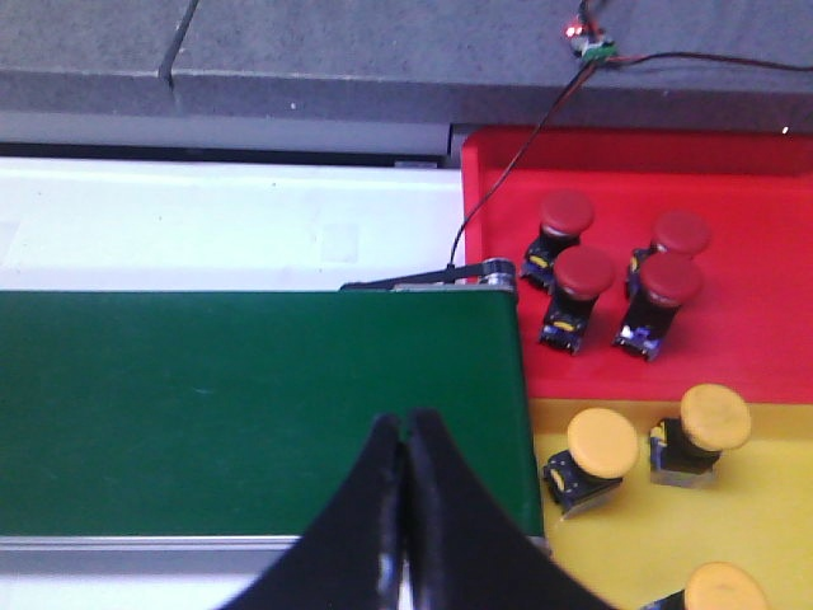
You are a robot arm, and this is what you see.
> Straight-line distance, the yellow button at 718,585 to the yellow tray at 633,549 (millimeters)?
Approximately 81 millimeters.
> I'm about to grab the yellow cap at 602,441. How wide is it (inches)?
1.4 inches
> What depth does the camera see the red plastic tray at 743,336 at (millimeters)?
Approximately 458 millimeters.
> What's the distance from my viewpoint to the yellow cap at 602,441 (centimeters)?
It's 32.8 centimeters away.
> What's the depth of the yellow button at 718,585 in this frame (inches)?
I'd estimate 11.5 inches.
